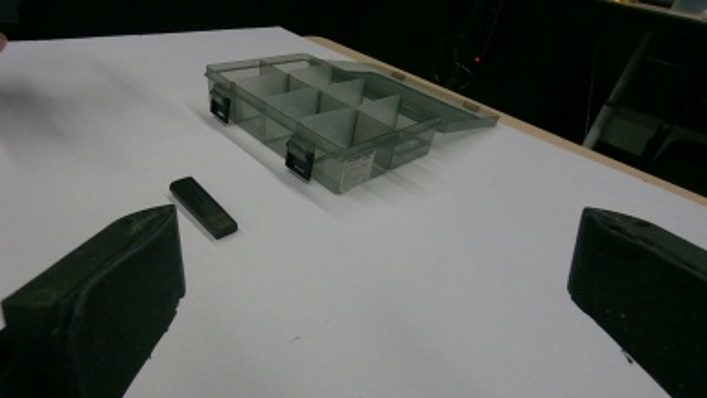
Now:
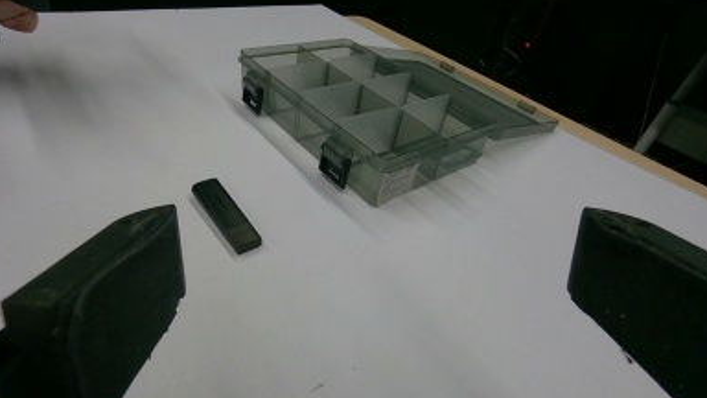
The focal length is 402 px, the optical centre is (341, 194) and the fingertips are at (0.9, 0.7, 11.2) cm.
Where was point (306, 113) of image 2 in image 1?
[270, 116]
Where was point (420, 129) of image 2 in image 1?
[376, 127]
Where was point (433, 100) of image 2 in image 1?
[385, 100]
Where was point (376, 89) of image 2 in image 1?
[333, 93]
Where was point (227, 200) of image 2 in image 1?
[202, 194]
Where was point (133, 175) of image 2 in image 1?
[110, 179]
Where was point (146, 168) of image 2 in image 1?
[122, 172]
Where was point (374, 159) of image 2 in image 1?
[335, 151]
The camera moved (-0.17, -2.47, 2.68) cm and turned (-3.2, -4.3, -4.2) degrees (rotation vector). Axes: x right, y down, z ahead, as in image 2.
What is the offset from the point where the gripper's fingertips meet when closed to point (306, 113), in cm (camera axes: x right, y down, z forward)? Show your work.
Match in image 1: (270, 116)
Lens distortion: small
With the camera's turn undone = (270, 116) rotated by (3.2, 4.3, 4.2) degrees = (307, 89)
Parallax in y = 89 - 113 = -24 px
Pixels from centre = 89 - 194 = -105 px
Depth = (focal length · move down - pixels from centre · move ahead) / parallax = (402 · (-2.47) - (-105) · 2.68) / (-24) = (-992.94 - (-281.4)) / (-24) = -711.54 / (-24) = 29.6 cm
Right of the camera = (x - centre x) · depth / focal length = (306 - 341) · 29.6 / 402 = -2.6 cm
Down from the camera = (y - centre y) · depth / focal length = (113 - 194) · 29.6 / 402 = -6.0 cm
Offset = (right, down, depth) - fingertips = (-2.6, -6.0, 29.6) - (0.9, 0.7, 11.2) = (-3.5, -6.7, 18.4) cm
Between the fingers? no
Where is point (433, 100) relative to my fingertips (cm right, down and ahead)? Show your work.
Match in image 1: (385, 100)
Lens distortion: small
With the camera's turn undone = (385, 100) rotated by (3.2, 4.3, 4.2) degrees = (425, 79)
Parallax in y = 79 - 100 = -21 px
Pixels from centre = 79 - 194 = -115 px
Depth = (focal length · move down - pixels from centre · move ahead) / parallax = (402 · (-2.47) - (-115) · 2.68) / (-21) = (-992.94 - (-308.2)) / (-21) = -684.74 / (-21) = 32.6 cm
Right of the camera = (x - centre x) · depth / focal length = (433 - 341) · 32.6 / 402 = 7.5 cm
Down from the camera = (y - centre y) · depth / focal length = (100 - 194) · 32.6 / 402 = -7.6 cm
Offset = (right, down, depth) - fingertips = (7.5, -7.6, 32.6) - (0.9, 0.7, 11.2) = (6.6, -8.3, 21.4) cm
Between the fingers? no
